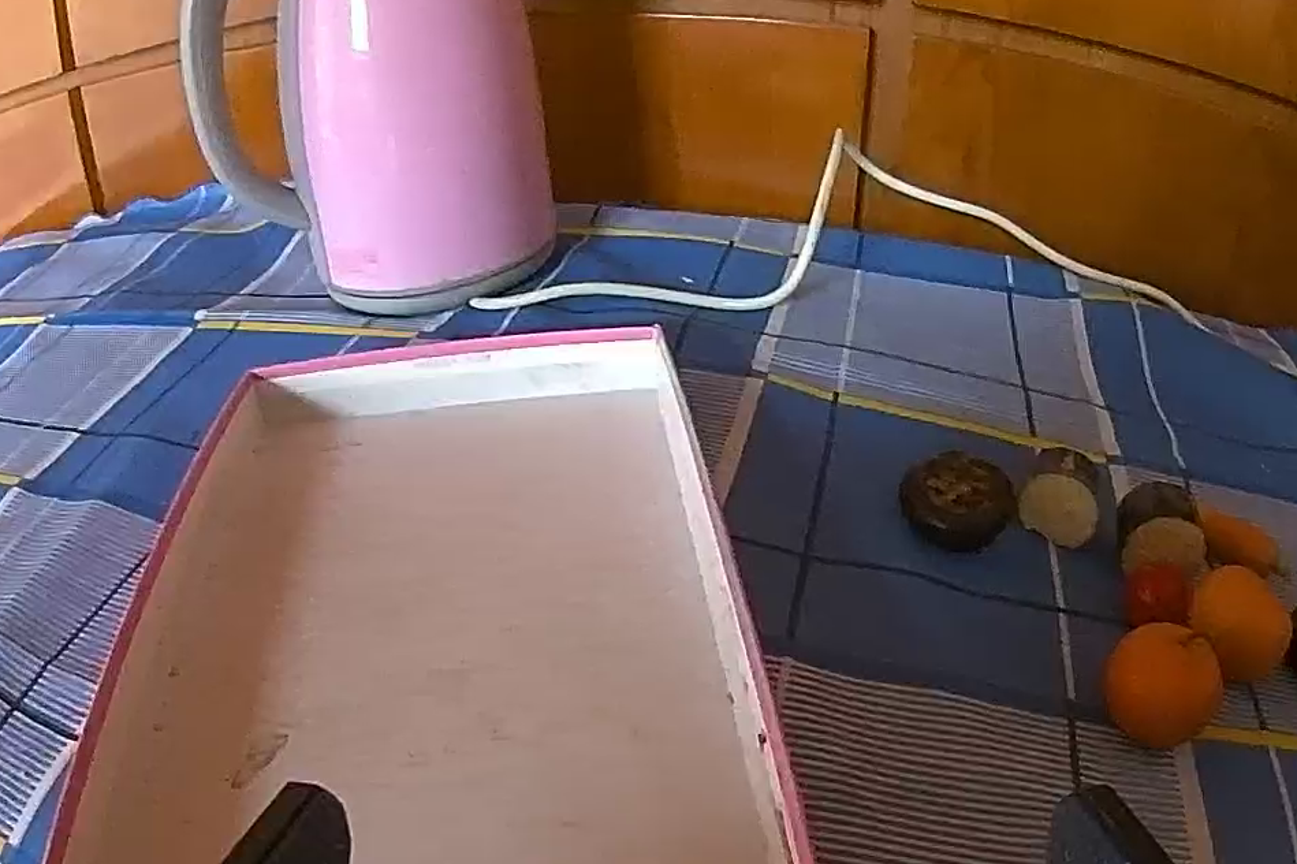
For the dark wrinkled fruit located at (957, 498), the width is 3.8 cm.
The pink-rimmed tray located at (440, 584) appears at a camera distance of 26.9 cm.
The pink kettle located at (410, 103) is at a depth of 35.8 cm.
